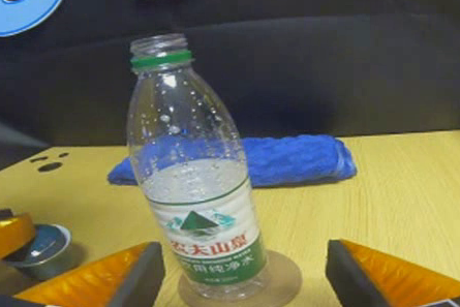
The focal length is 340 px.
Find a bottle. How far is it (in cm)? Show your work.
Location: (196, 182)
Opposite edges: (137, 183), (245, 156)
Apparent size = √((245 - 137)² + (183 - 156)²) = 111 px
Real size ≈ 6.6 cm
Depth = focal length · real size / apparent size = 340 · 6.6 / 111 = 20.2 cm
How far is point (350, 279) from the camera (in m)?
0.116
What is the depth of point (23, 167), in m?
0.647
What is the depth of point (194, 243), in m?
0.204
